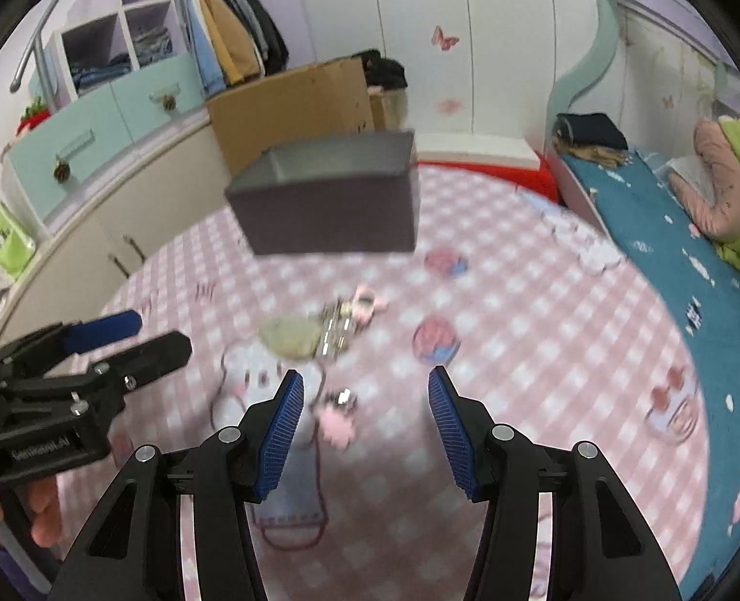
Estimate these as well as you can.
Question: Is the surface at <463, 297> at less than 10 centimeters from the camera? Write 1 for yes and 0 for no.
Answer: 0

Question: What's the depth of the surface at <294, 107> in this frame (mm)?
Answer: Estimated at 689 millimeters.

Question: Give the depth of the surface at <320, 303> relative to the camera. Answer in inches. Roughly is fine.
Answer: About 8 inches.

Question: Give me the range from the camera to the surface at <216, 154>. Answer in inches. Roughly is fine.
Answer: That's 33 inches.

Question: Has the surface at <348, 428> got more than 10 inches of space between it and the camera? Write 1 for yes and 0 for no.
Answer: 0

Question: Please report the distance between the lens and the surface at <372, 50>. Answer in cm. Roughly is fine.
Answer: Approximately 86 centimeters.

